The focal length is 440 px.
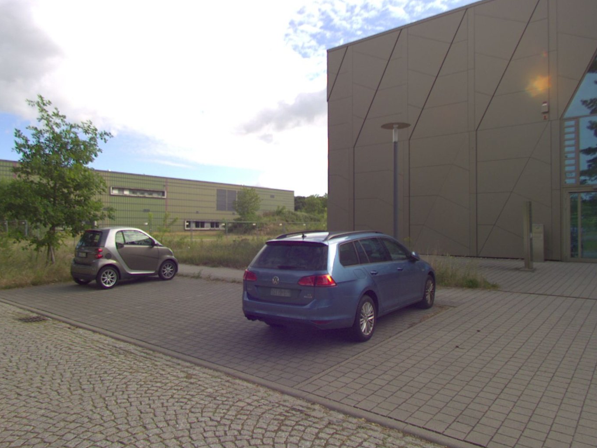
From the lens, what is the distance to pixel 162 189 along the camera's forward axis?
76616mm

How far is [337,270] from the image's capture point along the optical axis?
570 centimetres

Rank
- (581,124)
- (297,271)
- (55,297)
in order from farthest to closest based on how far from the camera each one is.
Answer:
(581,124) → (55,297) → (297,271)

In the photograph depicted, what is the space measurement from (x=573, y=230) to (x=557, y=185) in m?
1.60

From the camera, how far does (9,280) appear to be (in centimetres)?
1111

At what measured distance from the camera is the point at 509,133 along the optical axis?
17040mm

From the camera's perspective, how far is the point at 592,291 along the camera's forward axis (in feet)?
32.7

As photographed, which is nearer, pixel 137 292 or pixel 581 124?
pixel 137 292

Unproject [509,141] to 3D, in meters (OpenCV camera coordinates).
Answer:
(7.87, -3.02, 17.05)

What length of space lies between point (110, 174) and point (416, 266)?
69.6 meters

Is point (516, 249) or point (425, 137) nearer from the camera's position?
point (516, 249)

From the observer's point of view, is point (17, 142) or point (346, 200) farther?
point (346, 200)

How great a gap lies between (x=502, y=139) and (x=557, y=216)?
337 centimetres

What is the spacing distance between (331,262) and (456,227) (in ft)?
45.3

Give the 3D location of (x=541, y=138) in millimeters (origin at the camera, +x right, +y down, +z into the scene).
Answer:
(8699, -2993, 16401)

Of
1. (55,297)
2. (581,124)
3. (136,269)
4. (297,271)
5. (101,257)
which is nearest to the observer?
(297,271)

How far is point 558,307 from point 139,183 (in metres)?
72.6

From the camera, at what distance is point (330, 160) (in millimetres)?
21799

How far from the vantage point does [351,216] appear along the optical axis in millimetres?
20990

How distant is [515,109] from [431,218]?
503 cm

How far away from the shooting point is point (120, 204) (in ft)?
229

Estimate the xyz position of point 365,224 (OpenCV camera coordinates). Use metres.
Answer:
(3.08, 0.03, 20.57)

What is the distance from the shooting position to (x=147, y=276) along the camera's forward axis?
1173 centimetres
